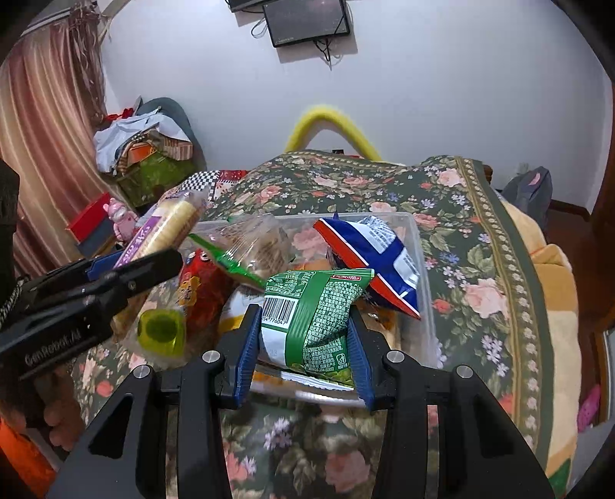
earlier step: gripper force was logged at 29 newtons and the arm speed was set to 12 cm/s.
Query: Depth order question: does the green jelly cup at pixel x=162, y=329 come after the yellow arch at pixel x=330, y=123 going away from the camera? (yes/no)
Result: No
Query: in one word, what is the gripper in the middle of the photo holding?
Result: bag
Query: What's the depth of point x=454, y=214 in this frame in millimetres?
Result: Around 315 millimetres.
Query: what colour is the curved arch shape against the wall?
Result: the arch is yellow.
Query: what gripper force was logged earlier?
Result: 29 newtons
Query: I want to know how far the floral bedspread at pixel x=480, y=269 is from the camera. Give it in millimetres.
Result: Estimated at 221 millimetres.
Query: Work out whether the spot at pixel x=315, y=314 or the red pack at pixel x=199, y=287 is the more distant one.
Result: The red pack is deeper.
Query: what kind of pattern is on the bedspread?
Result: it has a floral pattern with roses and leaves.
